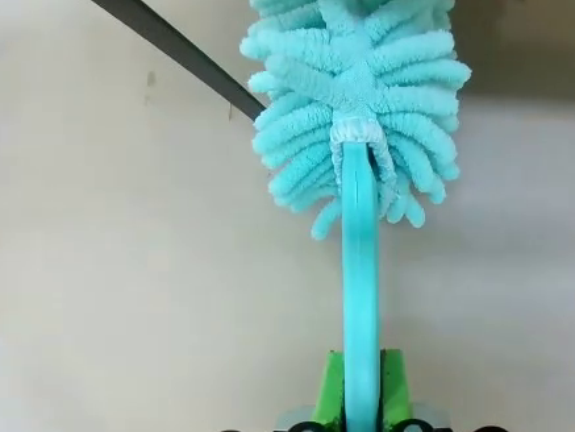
the depth at the spot at pixel column 198, row 37?
a: 180 millimeters
b: 266 millimeters
c: 122 millimeters
d: 83 millimeters
Answer:
b
Tell me the distance between the camera and the spot at pixel column 496, row 91.
a: 124 millimeters
b: 213 millimeters
c: 42 millimeters
d: 73 millimeters
Answer:
b
Estimate the distance from the camera to the spot at pixel column 346, row 203.
a: 120 millimeters
b: 239 millimeters
Answer:
a
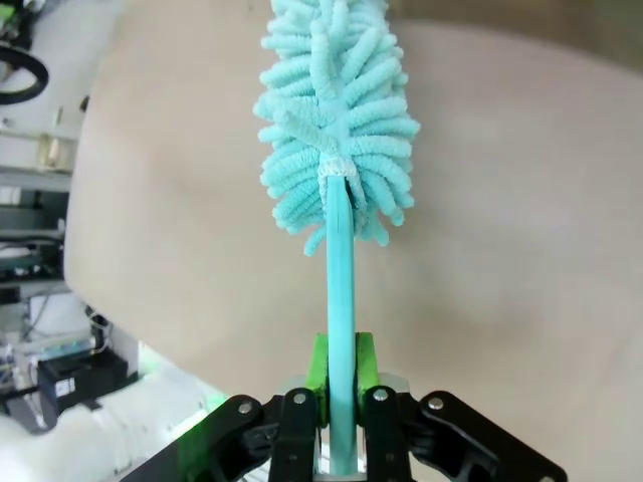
the depth at the spot at pixel column 57, row 91?
a: 2096 millimeters
b: 1042 millimeters
Answer:
a
Tell me the distance between the camera and the spot at pixel column 59, row 381.
a: 5222 millimeters
b: 10098 millimeters
c: 2700 millimeters
d: 1397 millimeters
Answer:
d
Estimate the distance from the camera to the spot at pixel column 555, row 441.
a: 500 millimeters
b: 238 millimeters
c: 2215 millimeters
d: 1053 millimeters
Answer:
b
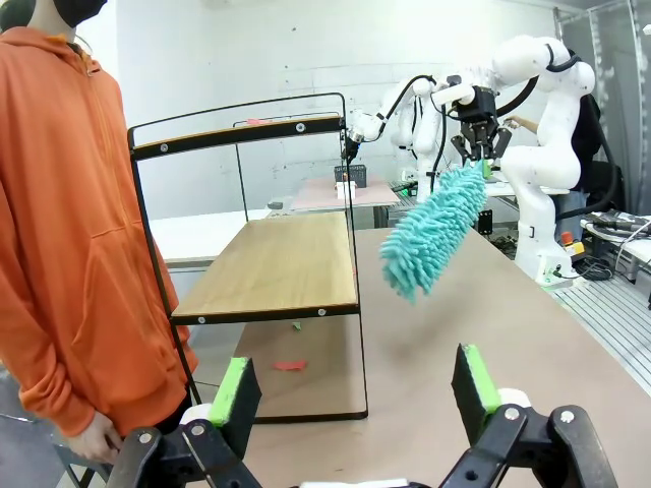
the depth at the spot at pixel column 261, row 76?
a: 1775 millimeters
b: 3371 millimeters
Answer:
b
Tell me the distance between the camera and the spot at pixel column 208, row 250.
a: 391 millimeters
b: 1130 millimeters
c: 1922 millimeters
d: 665 millimeters
Answer:
b
Estimate the distance from the camera to the spot at pixel column 451, row 413.
a: 402 millimeters
b: 696 millimeters
Answer:
a
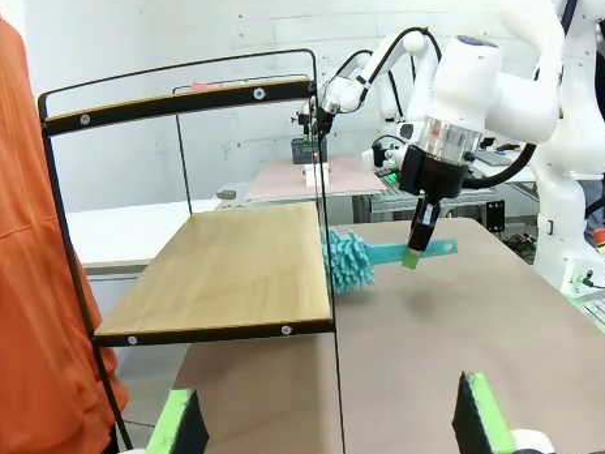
the depth at the spot at pixel column 540, row 154?
a: 970 millimeters
b: 632 millimeters
Answer:
a
Tell me the distance between the camera and the spot at pixel column 536, row 167.
a: 2743 millimeters
b: 998 millimeters
c: 1958 millimeters
d: 1398 millimeters
Answer:
b
Estimate the distance from the camera to the spot at pixel column 271, row 382.
a: 553 millimeters
b: 331 millimeters
c: 1539 millimeters
d: 922 millimeters
Answer:
a
